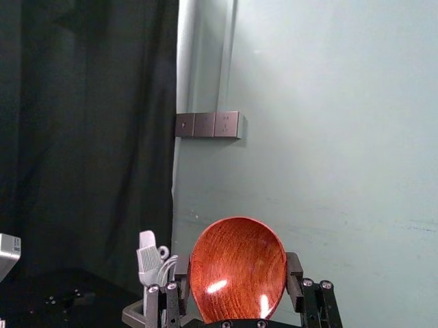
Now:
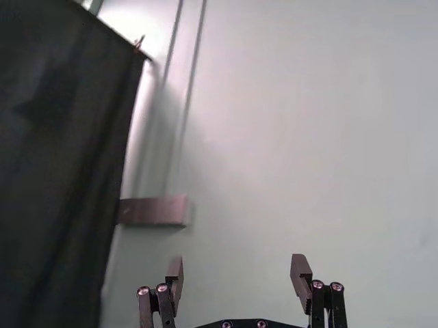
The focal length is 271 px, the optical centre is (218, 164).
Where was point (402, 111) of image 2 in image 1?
out of view
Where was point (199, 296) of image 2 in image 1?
[253, 196]
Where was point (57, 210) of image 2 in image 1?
[126, 127]
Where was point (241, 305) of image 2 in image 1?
[289, 204]
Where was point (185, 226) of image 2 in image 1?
[238, 139]
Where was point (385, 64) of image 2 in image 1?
out of view
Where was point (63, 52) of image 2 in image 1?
out of view
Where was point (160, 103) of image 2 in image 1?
[204, 10]
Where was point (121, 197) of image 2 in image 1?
[177, 112]
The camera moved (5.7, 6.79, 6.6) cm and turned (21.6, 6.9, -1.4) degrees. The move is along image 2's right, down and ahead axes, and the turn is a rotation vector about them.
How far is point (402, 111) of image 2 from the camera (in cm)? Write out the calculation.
Match in image 1: out of view, so can't triangulate
Estimated depth ≈ 68.9 cm
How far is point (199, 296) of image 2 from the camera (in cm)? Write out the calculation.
Match in image 1: (253, 196)
Lens distortion: small
With the camera's turn undone = (253, 196) rotated by (-21.6, -6.9, 1.4) degrees = (220, 310)
Shift in x = 220 - 199 = 21 px
Pixels from centre = 220 - 218 = 2 px
Depth = (focal length · move right - pixels from centre · move ahead) / shift = (271 · 5.7 - 2 · 6.6) / 21 = (1544.7 - 13.2) / 21 = 1531.5 / 21 = 72.9 cm
